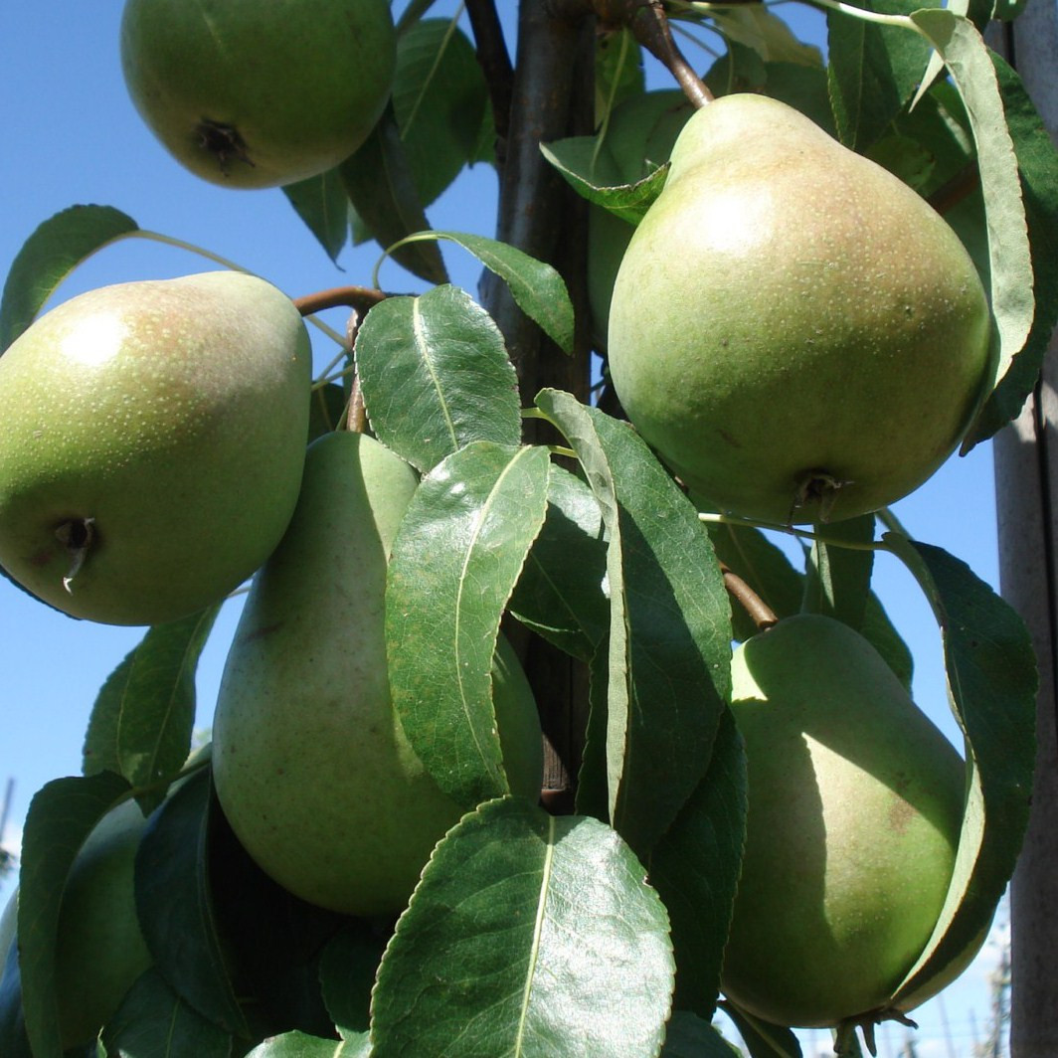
Operator: Work out how far the spot at pixel (283,51) is from the camera's viewpoint. Answer in centimetres.
Robot: 51.6 cm
Operator: Please report the distance between the lens and the ripening pear with blush at (795,323). Answer in centimetres.
Robot: 39.0 cm
Operator: What is the direct line distance between the green pear at (340,704) and the ripening pear with blush at (795,323)? Answer in centimetres.
Robot: 11.8 cm
